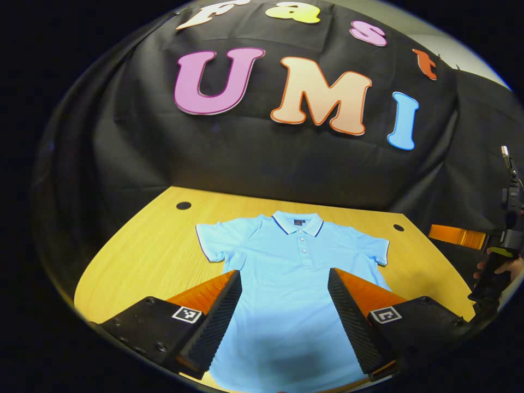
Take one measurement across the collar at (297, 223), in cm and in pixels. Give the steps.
True size ≈ 14.6 cm
Edges: (276, 222), (321, 225)
Size in the image = √((321 − 276)² + (225 − 222)²) = 45 px
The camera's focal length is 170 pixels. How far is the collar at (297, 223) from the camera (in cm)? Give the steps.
Distance from the camera = focal length × true size / size in the image = 170 × 14.6 / 45 = 55.2 cm
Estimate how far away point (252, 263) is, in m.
0.360
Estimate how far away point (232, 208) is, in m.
0.562
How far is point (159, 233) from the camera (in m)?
0.357
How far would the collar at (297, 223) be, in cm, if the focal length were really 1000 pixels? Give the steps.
Distance from the camera = focal length × true size / size in the image = 1000 × 14.6 / 45 = 324.4 cm
